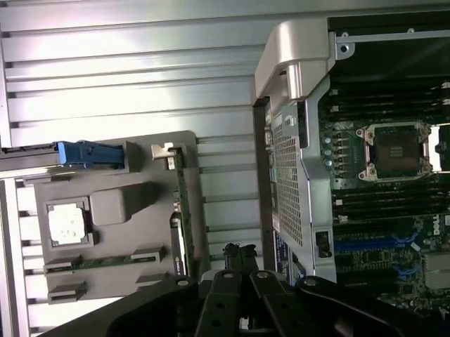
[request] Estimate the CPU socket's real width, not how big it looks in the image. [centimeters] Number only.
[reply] 8.3
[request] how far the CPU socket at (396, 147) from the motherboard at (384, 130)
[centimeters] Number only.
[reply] 2.6
